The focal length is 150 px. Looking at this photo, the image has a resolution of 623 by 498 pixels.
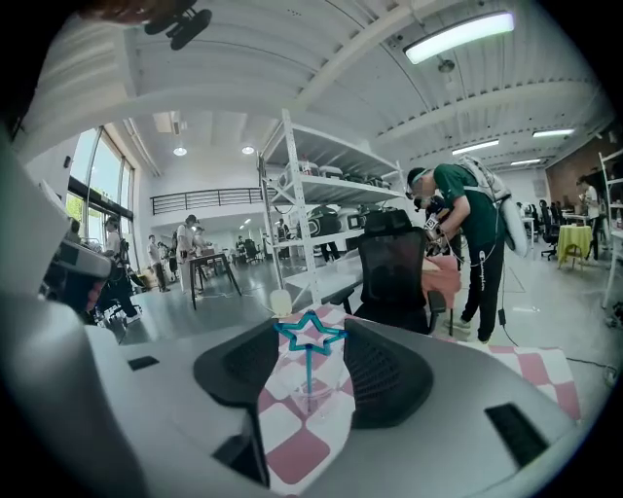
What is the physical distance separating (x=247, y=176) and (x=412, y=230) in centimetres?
762.7

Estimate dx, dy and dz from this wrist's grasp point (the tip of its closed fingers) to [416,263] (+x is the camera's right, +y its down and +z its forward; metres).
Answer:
(0.743, 0.054, 0.789)

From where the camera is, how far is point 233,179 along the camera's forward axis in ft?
20.19

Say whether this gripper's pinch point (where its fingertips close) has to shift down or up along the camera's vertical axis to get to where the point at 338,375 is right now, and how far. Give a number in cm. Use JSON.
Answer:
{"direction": "down", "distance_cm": 22.2}

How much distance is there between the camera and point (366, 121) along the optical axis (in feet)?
6.77

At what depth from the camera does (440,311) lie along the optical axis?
0.53 meters

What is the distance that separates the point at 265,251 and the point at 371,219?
20.447 ft

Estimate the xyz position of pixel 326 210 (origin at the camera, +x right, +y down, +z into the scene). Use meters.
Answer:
(0.139, -0.326, 1.255)

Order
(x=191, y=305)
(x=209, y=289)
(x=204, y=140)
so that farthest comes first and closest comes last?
(x=204, y=140) → (x=209, y=289) → (x=191, y=305)

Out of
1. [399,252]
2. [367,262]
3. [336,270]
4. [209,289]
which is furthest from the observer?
[209,289]

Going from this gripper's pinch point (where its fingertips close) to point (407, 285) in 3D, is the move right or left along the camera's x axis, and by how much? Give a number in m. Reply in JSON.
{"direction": "right", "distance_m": 0.698}

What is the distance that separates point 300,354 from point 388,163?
2.29 m

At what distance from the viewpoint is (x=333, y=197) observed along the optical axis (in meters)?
1.65

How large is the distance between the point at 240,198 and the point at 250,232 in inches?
68.91

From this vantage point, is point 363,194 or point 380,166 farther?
point 380,166

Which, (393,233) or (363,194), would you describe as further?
(363,194)

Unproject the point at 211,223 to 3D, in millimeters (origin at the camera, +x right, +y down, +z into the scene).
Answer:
(-4557, -1138, 5988)

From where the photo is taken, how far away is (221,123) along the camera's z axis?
10.624 feet

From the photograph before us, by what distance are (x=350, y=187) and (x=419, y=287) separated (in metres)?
0.96

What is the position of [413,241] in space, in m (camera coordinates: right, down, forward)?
(0.725, -0.044, 0.917)

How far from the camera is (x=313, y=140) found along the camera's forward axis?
1.08 metres

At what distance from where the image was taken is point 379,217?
1097mm

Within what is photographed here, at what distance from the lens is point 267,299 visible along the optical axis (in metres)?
2.11

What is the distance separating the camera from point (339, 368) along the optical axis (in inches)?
10.78

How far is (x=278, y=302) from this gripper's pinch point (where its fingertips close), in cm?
124.3

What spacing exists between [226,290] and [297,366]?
2.97 meters

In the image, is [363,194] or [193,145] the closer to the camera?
[363,194]
